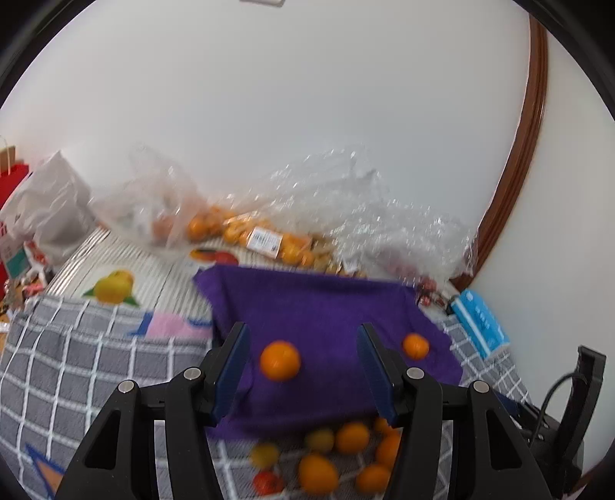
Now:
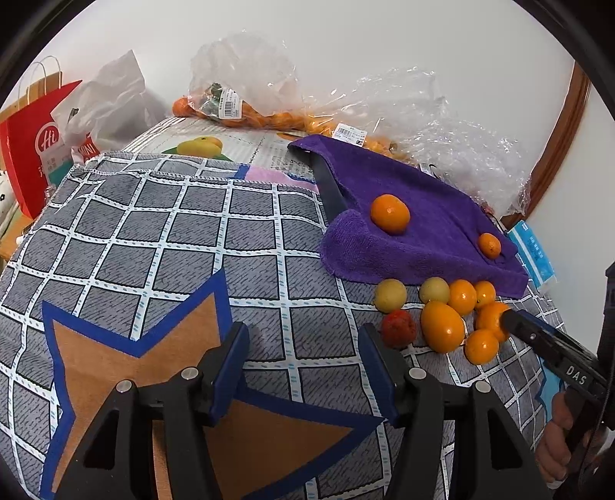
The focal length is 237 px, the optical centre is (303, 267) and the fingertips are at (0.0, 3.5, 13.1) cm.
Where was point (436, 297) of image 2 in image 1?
[317, 447]
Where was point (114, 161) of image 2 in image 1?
[46, 304]
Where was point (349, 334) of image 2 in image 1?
[226, 485]
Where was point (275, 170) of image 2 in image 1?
[176, 314]
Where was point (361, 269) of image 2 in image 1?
[242, 431]
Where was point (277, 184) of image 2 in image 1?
[174, 338]
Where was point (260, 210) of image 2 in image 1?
[157, 373]
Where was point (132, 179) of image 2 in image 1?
[59, 337]
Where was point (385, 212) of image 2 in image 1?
[271, 366]
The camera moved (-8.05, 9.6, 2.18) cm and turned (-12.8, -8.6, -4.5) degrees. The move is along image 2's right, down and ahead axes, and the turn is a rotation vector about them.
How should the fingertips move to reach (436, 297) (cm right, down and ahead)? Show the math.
Match in image 1: (317, 447)
Lens distortion: too large to triangulate
Depth ≈ 16.9 cm
Right of the camera ≈ 10.7 cm
Down from the camera ≈ 2.4 cm
From the fingertips = (right, down, depth) − fingertips = (10.7, 2.4, 16.9) − (0.0, 3.5, 13.1) = (10.7, -1.1, 3.8) cm
Would closing now pinch that exact spot? no
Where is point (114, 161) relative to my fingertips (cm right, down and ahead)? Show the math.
Match in image 1: (46, 304)
Lens distortion: too large to triangulate
Depth ≈ 17.5 cm
Right of the camera ≈ -20.5 cm
Down from the camera ≈ -11.5 cm
From the fingertips = (right, down, depth) − fingertips = (-20.5, -11.5, 17.5) − (0.0, 3.5, 13.1) = (-20.5, -15.0, 4.4) cm
Would closing now pinch that exact spot? no
